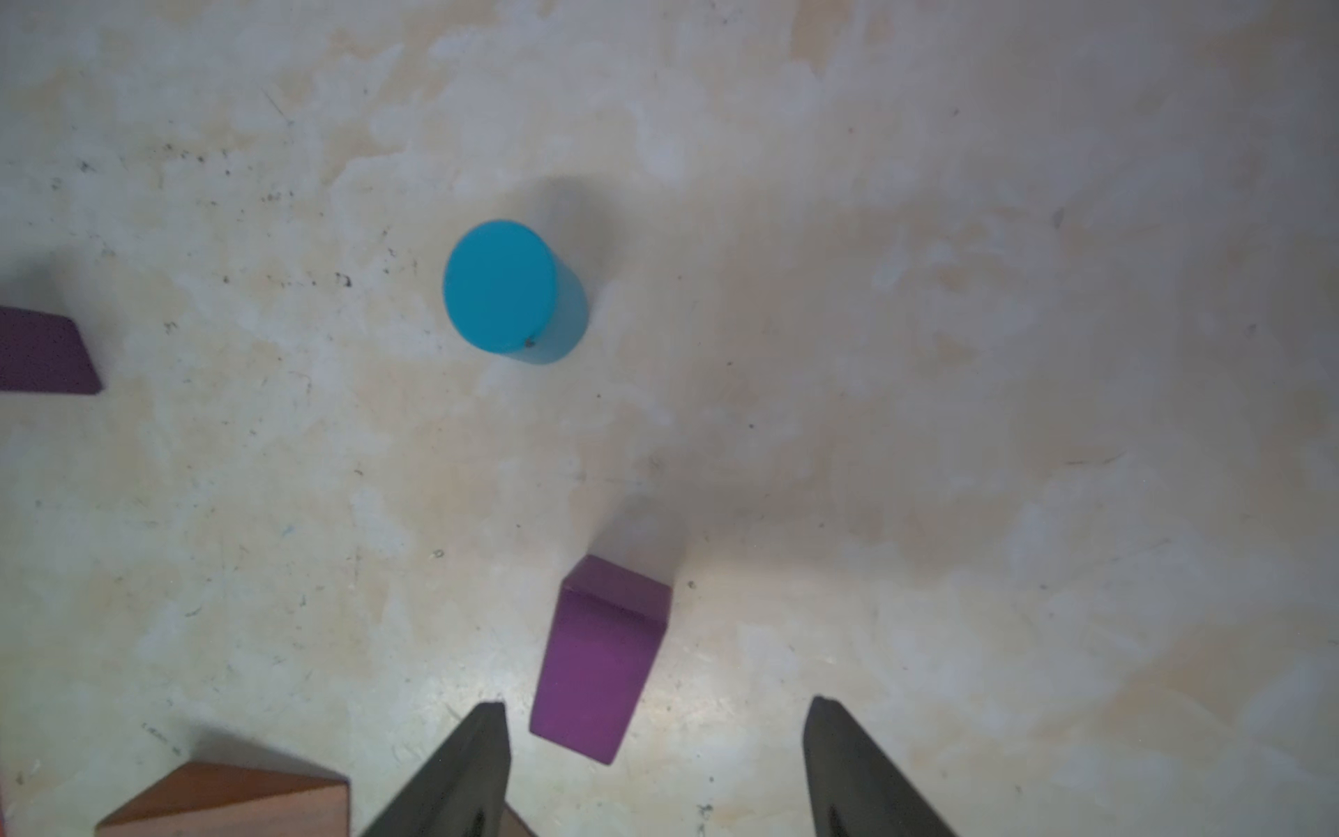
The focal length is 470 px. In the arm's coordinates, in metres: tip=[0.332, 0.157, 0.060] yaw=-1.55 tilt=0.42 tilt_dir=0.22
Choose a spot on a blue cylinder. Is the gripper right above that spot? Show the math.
Blue cylinder: pixel (513, 294)
Going straight down, the gripper lands at: (677, 611)
Error right in the image ≈ -0.034 m
Error up in the image ≈ 0.081 m
Image right, in the arm's axes = (cos(yaw), sin(yaw)) = (cos(-1.55), sin(-1.55)) = (0.021, -1.000)
Image up, in the arm's axes = (-sin(yaw), cos(yaw)) = (1.000, 0.021)
Move = error right × image right + error up × image up = -0.034 × (0.021, -1.000) + 0.081 × (1.000, 0.021) = (0.080, 0.036) m
New position = tip + move = (0.332, 0.157) + (0.080, 0.036) = (0.412, 0.193) m
Distance to move = √(0.080² + 0.036²) = 0.088 m
Lined up (within 0.02 m)? 0.088 ≥ 0.02, so no
